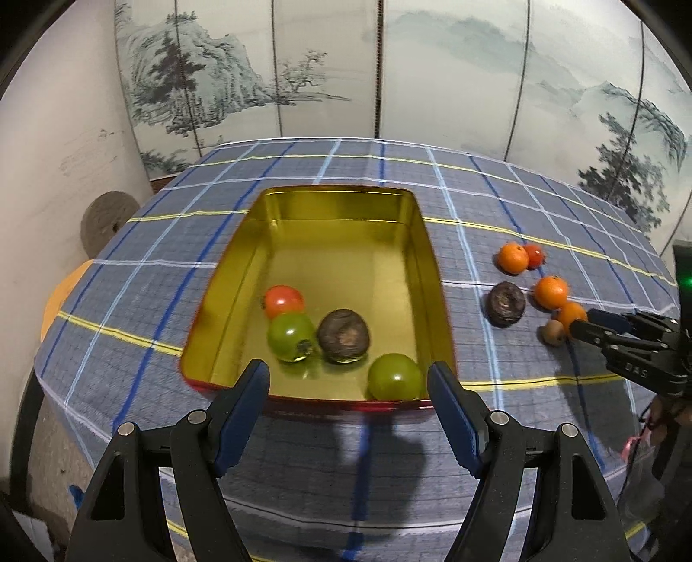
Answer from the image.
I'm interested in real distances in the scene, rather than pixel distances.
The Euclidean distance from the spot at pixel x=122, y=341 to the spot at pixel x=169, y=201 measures 30.3 cm.
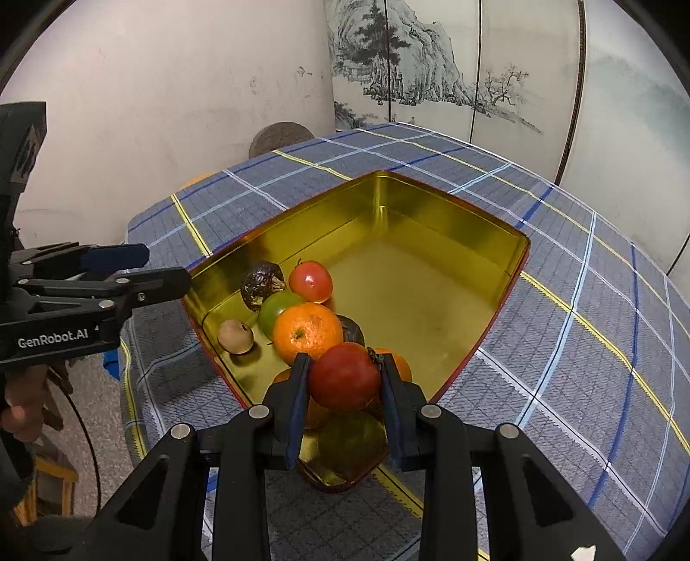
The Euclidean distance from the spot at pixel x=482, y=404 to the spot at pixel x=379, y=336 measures 8.8 cm.
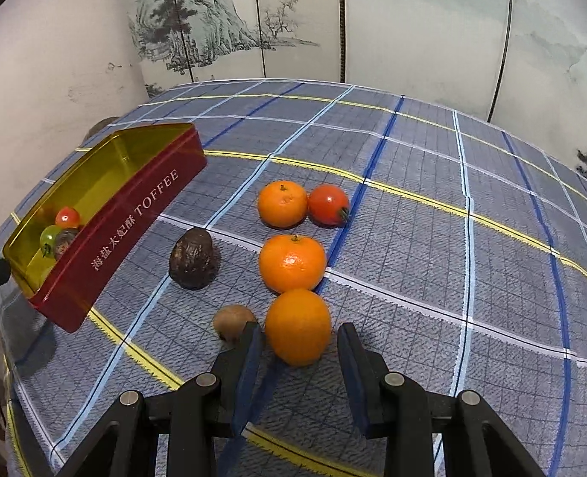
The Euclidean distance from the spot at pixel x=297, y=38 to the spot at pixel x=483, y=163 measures 88.5 cm.
